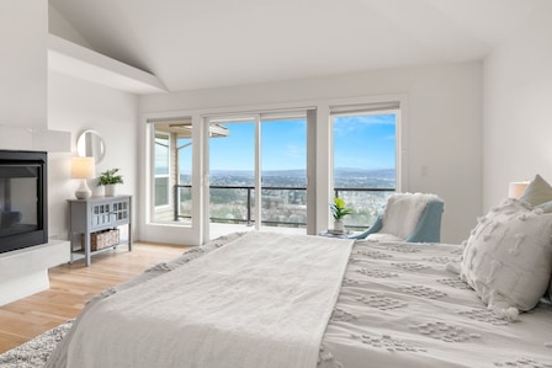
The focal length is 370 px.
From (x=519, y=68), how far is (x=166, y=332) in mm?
3411

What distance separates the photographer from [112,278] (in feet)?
12.5

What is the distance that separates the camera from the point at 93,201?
14.1 feet

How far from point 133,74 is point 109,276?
2577mm

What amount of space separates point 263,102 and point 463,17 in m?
2.51

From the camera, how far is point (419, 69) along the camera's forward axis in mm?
4413

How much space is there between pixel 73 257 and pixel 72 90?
81.3 inches

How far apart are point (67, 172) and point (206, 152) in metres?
1.91

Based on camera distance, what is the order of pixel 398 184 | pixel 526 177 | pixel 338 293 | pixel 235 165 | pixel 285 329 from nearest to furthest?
pixel 285 329, pixel 338 293, pixel 526 177, pixel 398 184, pixel 235 165

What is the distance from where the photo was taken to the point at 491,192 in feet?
13.1

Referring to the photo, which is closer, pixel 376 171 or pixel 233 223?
pixel 376 171

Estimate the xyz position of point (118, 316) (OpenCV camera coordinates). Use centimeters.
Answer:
(-49, 41, 114)

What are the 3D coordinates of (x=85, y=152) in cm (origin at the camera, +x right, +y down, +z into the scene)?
(-248, -42, 468)

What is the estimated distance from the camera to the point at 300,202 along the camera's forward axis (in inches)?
212

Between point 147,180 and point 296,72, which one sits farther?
point 147,180

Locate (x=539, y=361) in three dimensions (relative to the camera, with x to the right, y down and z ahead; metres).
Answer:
(0.63, 0.43, 0.97)

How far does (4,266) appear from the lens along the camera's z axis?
2.86m

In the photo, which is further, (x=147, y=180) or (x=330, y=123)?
(x=147, y=180)

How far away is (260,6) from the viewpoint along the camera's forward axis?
3843 mm

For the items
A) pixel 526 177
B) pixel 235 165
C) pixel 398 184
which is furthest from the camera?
pixel 235 165

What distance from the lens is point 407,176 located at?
14.8ft

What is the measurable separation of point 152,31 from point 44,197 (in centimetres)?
232

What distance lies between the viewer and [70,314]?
9.45 feet
